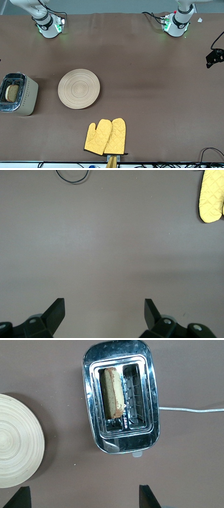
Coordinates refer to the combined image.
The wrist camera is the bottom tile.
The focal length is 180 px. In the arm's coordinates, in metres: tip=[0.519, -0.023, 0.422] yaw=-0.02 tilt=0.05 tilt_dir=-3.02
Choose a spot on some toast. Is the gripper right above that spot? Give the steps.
Toast: pixel (113, 392)
Spot straight below the gripper: (97, 435)
Error right in the image ≈ 0.034 m
Error up in the image ≈ 0.093 m
Image right, in the arm's axes = (cos(yaw), sin(yaw)) = (cos(-0.02), sin(-0.02)) = (1.000, -0.020)
Image up, in the arm's axes = (-sin(yaw), cos(yaw)) = (0.020, 1.000)
Move = error right × image right + error up × image up = 0.034 × (1.000, -0.020) + 0.093 × (0.020, 1.000) = (0.036, 0.092) m
New position = tip + move = (0.519, -0.023) + (0.036, 0.092) = (0.555, 0.069) m
Distance to move = √(0.036² + 0.092²) = 0.099 m
Lined up (within 0.02 m)? 0.099 ≥ 0.02, so no
